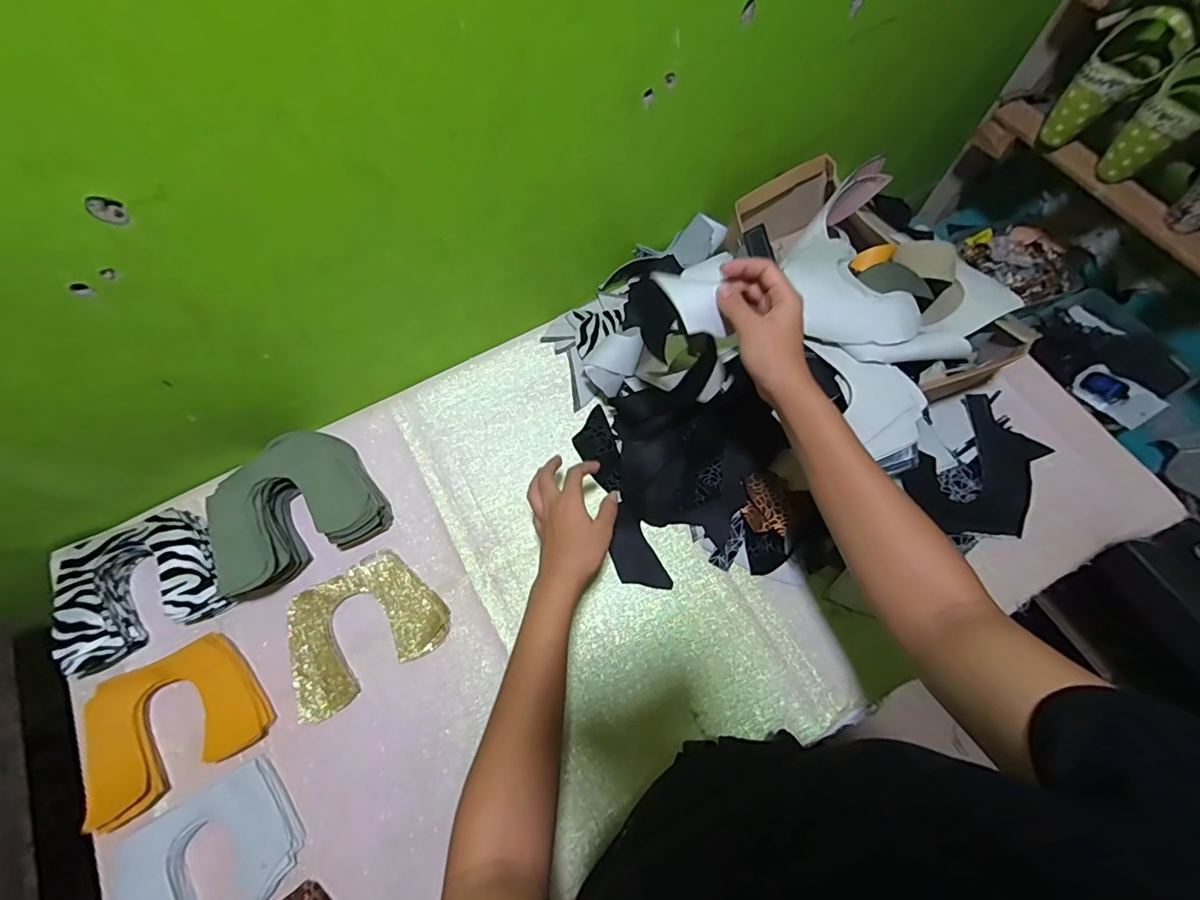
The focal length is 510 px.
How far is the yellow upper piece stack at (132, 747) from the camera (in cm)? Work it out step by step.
Opposite edges: (84, 830), (275, 711)
Physical size ≈ 22.8 cm
Size in the image = sqrt((275 - 84)^2 + (830 - 711)^2) = 225 px
Distance from the camera = focal length * physical size / size in the image = 510 * 22.8 / 225 = 51.7 cm
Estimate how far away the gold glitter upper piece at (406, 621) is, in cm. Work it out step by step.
Opposite edges: (296, 704), (446, 606)
Physical size ≈ 20.0 cm
Size in the image = sqrt((446 - 296)^2 + (704 - 606)^2) = 179 px
Distance from the camera = focal length * physical size / size in the image = 510 * 20.0 / 179 = 57.0 cm
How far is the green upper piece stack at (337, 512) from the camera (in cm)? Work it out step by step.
Opposite edges: (217, 585), (386, 498)
Physical size ≈ 21.8 cm
Size in the image = sqrt((386 - 217)^2 + (585 - 498)^2) = 190 px
Distance from the camera = focal length * physical size / size in the image = 510 * 21.8 / 190 = 58.5 cm
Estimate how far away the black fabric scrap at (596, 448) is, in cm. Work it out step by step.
Opposite edges: (585, 421), (618, 488)
Physical size ≈ 9.5 cm
Size in the image = sqrt((618 - 585)^2 + (488 - 421)^2) = 75 px
Distance from the camera = focal length * physical size / size in the image = 510 * 9.5 / 75 = 64.6 cm
